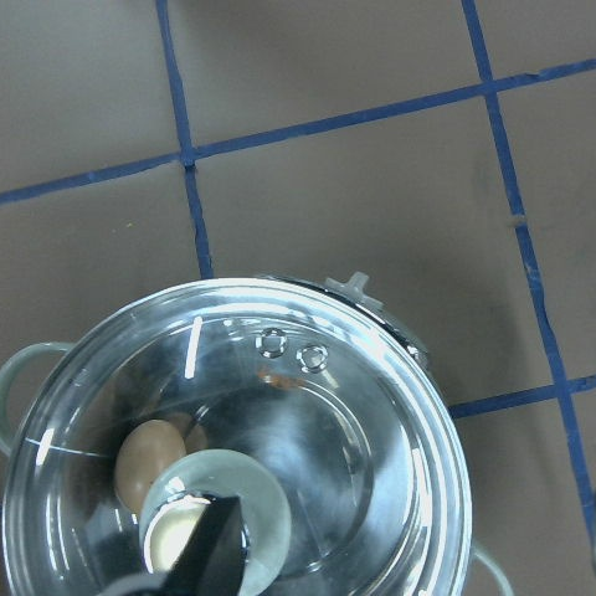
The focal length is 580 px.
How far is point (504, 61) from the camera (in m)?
0.451
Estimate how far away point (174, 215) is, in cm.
45.1
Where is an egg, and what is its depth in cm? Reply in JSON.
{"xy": [153, 446], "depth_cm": 35.9}
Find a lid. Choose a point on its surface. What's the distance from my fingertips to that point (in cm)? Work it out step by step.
Where the fingertips would meet: at (412, 506), depth ≈ 16.0 cm
Lid: at (275, 373), depth ≈ 37.3 cm
Forward = object depth - fingertip depth = 37.3 - 16.0 = 21.3 cm
Right of the fingertips ≈ -7.3 cm
Down from the fingertips ≈ -0.9 cm
Distance = √(forward² + right² + down²) = √(21.3² + (-7.3)² + (-0.9)²) = 22.5 cm
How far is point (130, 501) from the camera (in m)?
0.352
